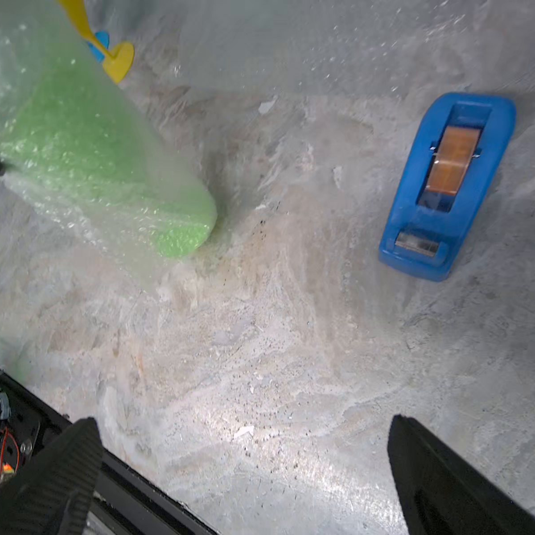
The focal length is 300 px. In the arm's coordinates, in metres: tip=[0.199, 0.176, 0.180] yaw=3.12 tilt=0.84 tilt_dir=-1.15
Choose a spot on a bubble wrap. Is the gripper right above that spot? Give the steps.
Bubble wrap: pixel (95, 171)
Spot straight below the gripper: (333, 386)
Error right in the picture ≈ -0.108 m
Error up in the picture ≈ 0.125 m
Picture right, in the arm's axes = (cos(yaw), sin(yaw)) = (cos(3.12), sin(3.12)) = (-1.000, 0.022)
Picture up, in the arm's axes = (-sin(yaw), cos(yaw)) = (-0.022, -1.000)
Move = error right × picture right + error up × picture up = -0.108 × (-1.000, 0.022) + 0.125 × (-0.022, -1.000) = (0.105, -0.127) m
Target = tip + move = (0.199, 0.176) + (0.105, -0.127) = (0.304, 0.049) m
Distance to move = √(0.105² + (-0.127)²) = 0.165 m
Lined up (within 0.02 m)? 0.165 ≥ 0.02, so no
